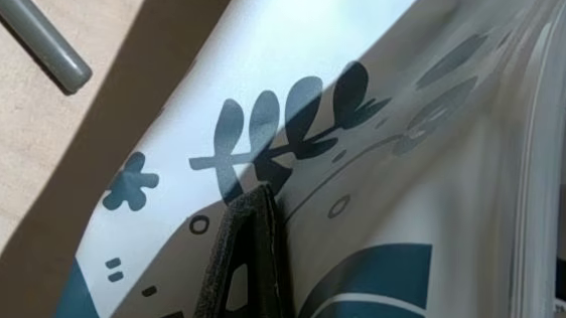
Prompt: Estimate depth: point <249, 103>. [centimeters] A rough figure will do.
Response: About 14 centimeters.

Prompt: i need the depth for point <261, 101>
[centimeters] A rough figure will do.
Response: About 15 centimeters.

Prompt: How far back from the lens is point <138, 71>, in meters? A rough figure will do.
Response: About 0.22 meters.

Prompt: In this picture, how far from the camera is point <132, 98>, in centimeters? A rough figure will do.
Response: About 21 centimeters.

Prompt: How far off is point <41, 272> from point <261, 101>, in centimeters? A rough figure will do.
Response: About 9 centimeters.

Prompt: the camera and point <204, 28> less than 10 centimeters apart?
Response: Nope.

